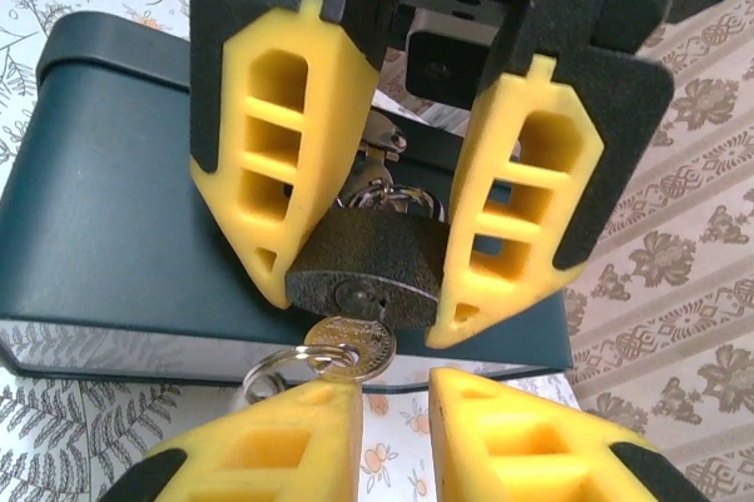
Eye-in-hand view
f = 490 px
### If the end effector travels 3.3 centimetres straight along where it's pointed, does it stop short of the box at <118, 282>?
No.

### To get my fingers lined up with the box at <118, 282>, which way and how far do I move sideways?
Left 59 millimetres.

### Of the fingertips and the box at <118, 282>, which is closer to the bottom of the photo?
The fingertips.

